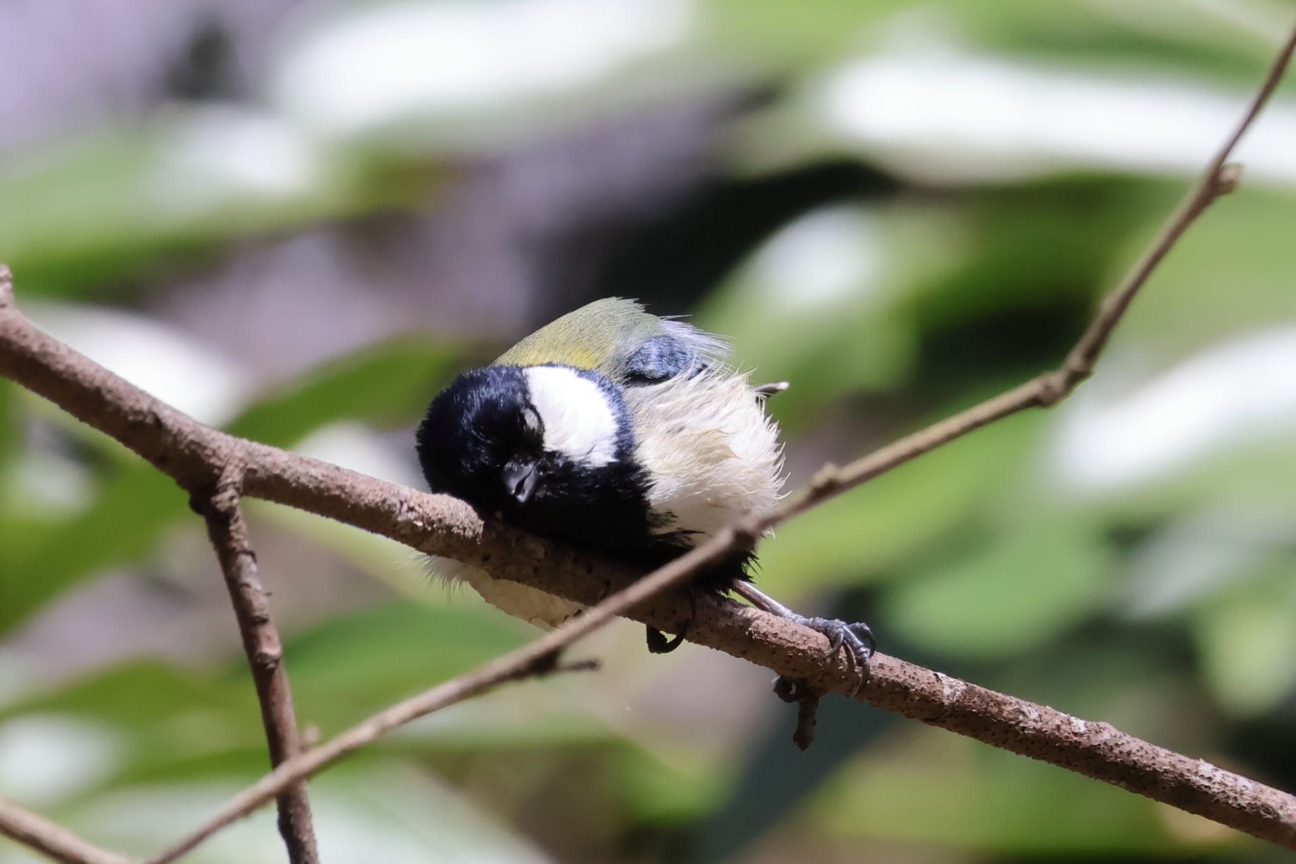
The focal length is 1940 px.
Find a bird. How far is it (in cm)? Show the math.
Position in the image: (613, 454)
Endpoints: (438, 395), (874, 640)
Apparent size = √((874 - 438)² + (640 - 395)²) = 500 px
True size ≈ 6.8 cm
Distance from the camera = focal length × true size / apparent size = 1940 × 6.8 / 500 = 26.4 cm
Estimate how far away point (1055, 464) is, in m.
0.362
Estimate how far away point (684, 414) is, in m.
0.273
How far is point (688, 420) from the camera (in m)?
0.272
